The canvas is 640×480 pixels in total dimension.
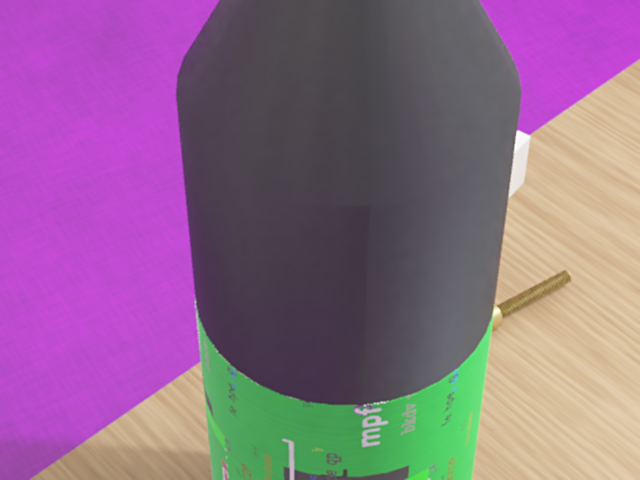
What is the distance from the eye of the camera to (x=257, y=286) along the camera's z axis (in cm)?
37.4

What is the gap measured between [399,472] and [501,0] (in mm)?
407

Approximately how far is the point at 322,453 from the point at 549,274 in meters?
0.250

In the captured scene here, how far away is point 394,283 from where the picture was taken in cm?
36.5

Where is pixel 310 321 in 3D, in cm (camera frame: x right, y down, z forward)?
(-0.2, 2.1, 37.5)

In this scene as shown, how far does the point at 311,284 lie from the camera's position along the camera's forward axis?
365 mm

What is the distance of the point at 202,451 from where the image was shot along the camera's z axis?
0.577m

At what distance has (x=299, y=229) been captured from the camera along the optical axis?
35.1cm

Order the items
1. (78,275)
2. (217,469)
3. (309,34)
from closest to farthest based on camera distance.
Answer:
(309,34)
(217,469)
(78,275)

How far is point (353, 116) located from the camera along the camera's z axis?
336 millimetres

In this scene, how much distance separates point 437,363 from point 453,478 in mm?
69

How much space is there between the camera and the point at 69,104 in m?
0.720

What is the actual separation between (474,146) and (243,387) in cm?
10.6

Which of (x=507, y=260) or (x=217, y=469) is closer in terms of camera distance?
(x=217, y=469)

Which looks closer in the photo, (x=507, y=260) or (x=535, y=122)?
(x=507, y=260)

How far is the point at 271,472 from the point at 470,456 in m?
0.068

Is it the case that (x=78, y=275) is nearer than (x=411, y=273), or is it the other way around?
(x=411, y=273)

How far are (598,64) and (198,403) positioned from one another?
286mm

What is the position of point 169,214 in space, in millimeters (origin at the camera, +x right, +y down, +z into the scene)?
(-69, -12, 668)

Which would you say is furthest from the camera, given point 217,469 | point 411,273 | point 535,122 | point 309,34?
point 535,122

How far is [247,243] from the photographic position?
364 millimetres

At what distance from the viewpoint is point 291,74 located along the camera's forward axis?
0.336 metres

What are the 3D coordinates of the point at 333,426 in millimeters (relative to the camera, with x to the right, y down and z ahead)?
(4, 52, 406)
